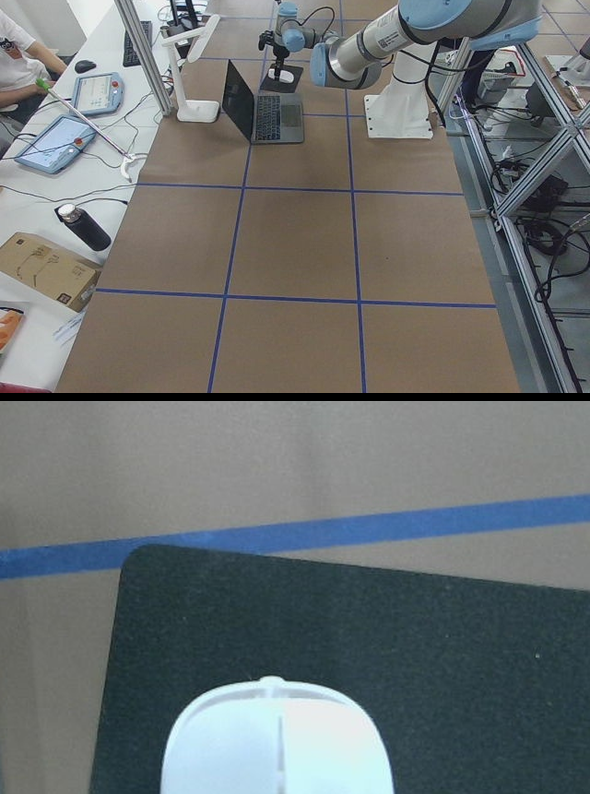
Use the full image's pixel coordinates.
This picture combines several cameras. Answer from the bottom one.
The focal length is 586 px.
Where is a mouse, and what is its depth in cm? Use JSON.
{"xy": [272, 749], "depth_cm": 13.9}
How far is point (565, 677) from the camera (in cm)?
20.1
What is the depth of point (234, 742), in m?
0.14
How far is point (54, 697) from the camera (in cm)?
19.4
